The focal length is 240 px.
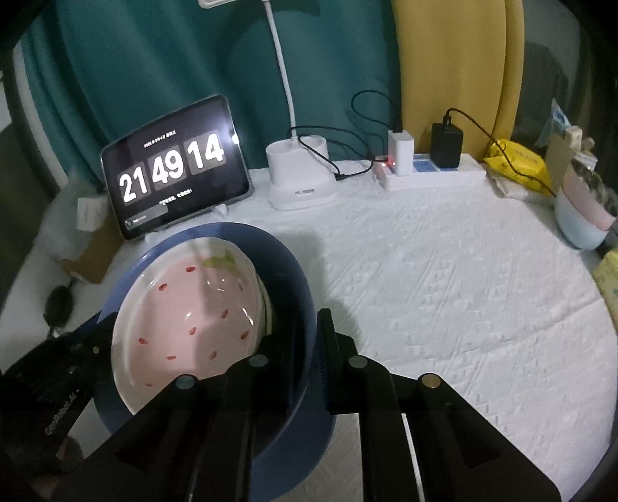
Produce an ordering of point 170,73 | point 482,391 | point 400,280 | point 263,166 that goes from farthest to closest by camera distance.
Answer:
1. point 263,166
2. point 170,73
3. point 400,280
4. point 482,391

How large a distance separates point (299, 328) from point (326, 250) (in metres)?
0.177

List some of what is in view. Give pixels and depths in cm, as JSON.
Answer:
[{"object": "blue bowl", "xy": [297, 278], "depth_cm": 11.8}, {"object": "strawberry-patterned dish", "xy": [193, 309], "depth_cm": 16.6}, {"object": "white tablecloth", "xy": [444, 278], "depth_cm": 22.2}]

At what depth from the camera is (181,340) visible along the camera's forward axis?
15.8 cm

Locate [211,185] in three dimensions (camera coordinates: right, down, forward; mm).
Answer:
(-145, -103, 339)

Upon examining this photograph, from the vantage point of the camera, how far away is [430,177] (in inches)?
12.26

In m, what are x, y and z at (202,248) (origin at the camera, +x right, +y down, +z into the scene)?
(-0.070, -0.003, 0.151)

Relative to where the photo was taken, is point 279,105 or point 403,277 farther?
point 279,105

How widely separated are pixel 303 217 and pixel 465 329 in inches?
9.47

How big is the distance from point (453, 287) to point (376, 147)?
280 millimetres

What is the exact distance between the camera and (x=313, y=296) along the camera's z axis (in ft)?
0.780

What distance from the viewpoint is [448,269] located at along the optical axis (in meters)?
0.228

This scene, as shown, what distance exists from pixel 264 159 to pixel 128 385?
0.404m

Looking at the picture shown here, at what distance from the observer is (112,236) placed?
32.4 centimetres

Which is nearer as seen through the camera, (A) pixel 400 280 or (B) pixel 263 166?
(A) pixel 400 280

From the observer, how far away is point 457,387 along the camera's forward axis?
0.148 m

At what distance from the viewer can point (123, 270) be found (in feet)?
0.998

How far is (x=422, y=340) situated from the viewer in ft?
0.610
